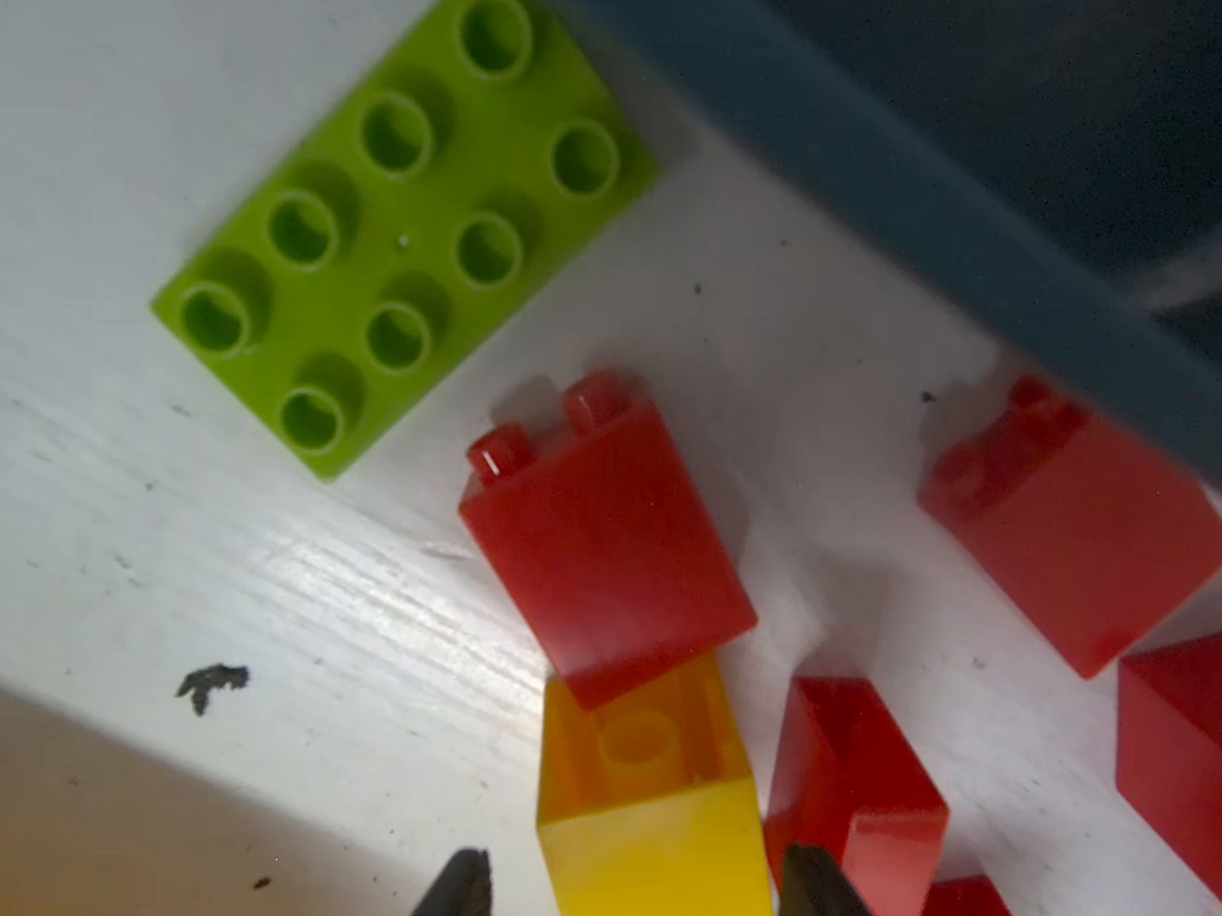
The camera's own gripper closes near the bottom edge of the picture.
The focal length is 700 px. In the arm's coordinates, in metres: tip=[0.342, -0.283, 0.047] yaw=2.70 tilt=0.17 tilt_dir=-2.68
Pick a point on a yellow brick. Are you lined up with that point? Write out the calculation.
Yellow brick: at (650, 836)
Going straight down, the gripper lands at: (641, 856)
Gap right in the picture ≈ 0.002 m
Gap up in the picture ≈ 0.003 m
Picture right, in the arm's axes = (cos(yaw), sin(yaw)) = (cos(2.70), sin(2.70)) = (-0.904, 0.427)
Picture up, in the arm's axes = (-sin(yaw), cos(yaw)) = (-0.427, -0.904)
Move = gap right × picture right + gap up × picture up = 0.002 × (-0.904, 0.427) + 0.003 × (-0.427, -0.904) = (-0.003, -0.002) m
New position = tip + move = (0.342, -0.283) + (-0.003, -0.002) = (0.339, -0.285) m
Distance to move = √((-0.003)² + (-0.002)²) = 0.004 m
Lined up (within 0.02 m)? 0.004 < 0.02, so yes
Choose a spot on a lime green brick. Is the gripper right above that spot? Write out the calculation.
Lime green brick: at (479, 155)
Going straight down, the gripper lands at: (641, 856)
Gap right in the picture ≈ -0.018 m
Gap up in the picture ≈ 0.088 m
Picture right, in the arm's axes = (cos(yaw), sin(yaw)) = (cos(2.70), sin(2.70)) = (-0.904, 0.427)
Picture up, in the arm's axes = (-sin(yaw), cos(yaw)) = (-0.427, -0.904)
Move = gap right × picture right + gap up × picture up = -0.018 × (-0.904, 0.427) + 0.088 × (-0.427, -0.904) = (-0.021, -0.087) m
New position = tip + move = (0.342, -0.283) + (-0.021, -0.087) = (0.321, -0.370) m
Distance to move = √((-0.021)² + (-0.087)²) = 0.089 m
Lined up (within 0.02 m)? 0.089 ≥ 0.02, so no
